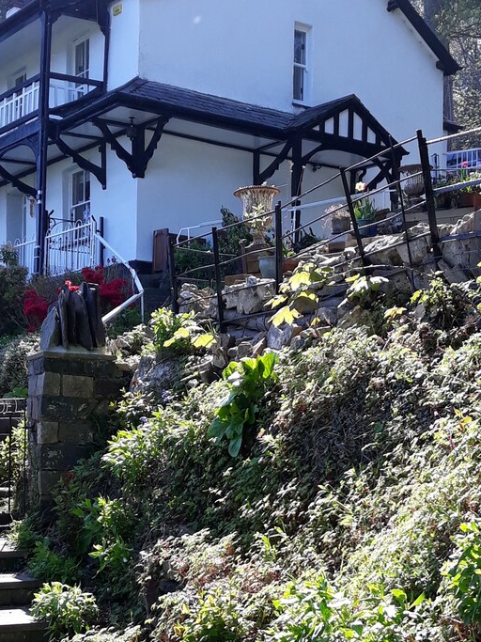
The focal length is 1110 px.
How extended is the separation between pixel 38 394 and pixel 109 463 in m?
1.12

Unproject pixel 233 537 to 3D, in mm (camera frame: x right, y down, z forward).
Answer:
(-44, 1367, 6952)

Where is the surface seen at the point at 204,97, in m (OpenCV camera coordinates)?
(-0.63, -3.82, 19.92)

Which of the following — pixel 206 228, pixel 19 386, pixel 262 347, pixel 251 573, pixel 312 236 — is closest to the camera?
pixel 251 573

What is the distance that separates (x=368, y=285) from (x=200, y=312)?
281 cm

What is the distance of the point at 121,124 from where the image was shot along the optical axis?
1997 centimetres

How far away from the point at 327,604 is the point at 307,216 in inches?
576

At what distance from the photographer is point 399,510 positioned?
549cm

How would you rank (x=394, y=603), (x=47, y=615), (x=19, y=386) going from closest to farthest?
(x=394, y=603)
(x=47, y=615)
(x=19, y=386)

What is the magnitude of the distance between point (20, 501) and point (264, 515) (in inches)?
126

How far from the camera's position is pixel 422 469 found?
18.8 ft

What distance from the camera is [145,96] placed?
61.5ft

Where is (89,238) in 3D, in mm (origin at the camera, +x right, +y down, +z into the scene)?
(-2732, -1465, 20463)

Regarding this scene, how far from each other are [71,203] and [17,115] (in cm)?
191

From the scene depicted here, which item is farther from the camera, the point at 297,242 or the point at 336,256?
the point at 297,242

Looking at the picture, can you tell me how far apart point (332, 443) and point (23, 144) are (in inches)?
626

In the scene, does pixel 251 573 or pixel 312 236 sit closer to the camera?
pixel 251 573

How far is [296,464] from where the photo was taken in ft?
23.2

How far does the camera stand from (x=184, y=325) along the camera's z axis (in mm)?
9851

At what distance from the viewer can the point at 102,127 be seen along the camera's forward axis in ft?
65.5

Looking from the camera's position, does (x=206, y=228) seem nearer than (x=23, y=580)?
No

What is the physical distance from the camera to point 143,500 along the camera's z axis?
827 centimetres

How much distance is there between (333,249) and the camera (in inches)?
373
